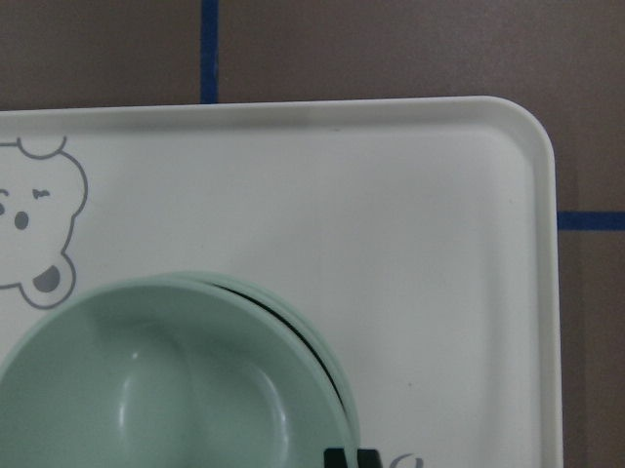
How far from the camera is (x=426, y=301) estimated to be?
0.761 ft

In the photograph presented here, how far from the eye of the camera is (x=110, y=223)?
25.2 centimetres

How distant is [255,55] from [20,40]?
14.3 cm

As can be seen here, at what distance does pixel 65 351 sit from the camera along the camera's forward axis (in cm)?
20.2

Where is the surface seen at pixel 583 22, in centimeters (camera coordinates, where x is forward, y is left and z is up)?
(23.5, -14.1, 11.0)

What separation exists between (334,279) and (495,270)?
0.082 meters

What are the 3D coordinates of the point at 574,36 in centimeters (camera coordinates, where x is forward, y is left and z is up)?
(23.5, -13.6, 10.3)

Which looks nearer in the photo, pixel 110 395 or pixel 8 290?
pixel 110 395

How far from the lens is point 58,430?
0.661 ft

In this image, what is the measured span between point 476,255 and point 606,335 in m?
0.074

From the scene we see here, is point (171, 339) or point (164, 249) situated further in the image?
point (164, 249)

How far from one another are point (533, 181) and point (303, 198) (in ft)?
0.388

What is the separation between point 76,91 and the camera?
0.260m

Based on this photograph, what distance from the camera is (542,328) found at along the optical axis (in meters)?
0.224

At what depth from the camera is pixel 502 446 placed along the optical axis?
8.81 inches

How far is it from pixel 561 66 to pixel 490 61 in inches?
1.41

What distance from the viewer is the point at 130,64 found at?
25.8 centimetres

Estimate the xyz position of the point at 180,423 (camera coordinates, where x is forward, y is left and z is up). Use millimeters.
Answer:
(220, 65, -93)

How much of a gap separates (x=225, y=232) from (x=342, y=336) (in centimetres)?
8.4

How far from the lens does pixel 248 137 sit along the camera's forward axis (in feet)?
0.811
